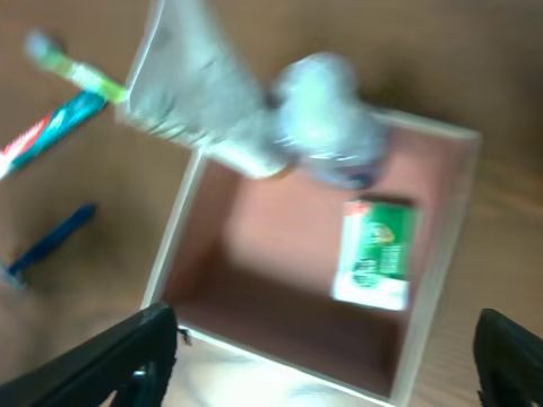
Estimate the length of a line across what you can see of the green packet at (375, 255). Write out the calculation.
Physical size ≈ 9.0 cm
Endpoints: (368, 306), (383, 203)
Apparent size = sqrt((383 - 368)^2 + (306 - 203)^2) = 104 px
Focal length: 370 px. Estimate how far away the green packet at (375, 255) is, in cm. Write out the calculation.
Distance = focal length * physical size / apparent size = 370 * 9.0 / 104 = 32.0 cm
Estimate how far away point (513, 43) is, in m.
0.356
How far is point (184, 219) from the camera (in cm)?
28.1
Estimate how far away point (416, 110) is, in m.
0.358
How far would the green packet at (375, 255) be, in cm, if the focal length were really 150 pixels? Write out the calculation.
Distance = focal length * physical size / apparent size = 150 * 9.0 / 104 = 13.0 cm
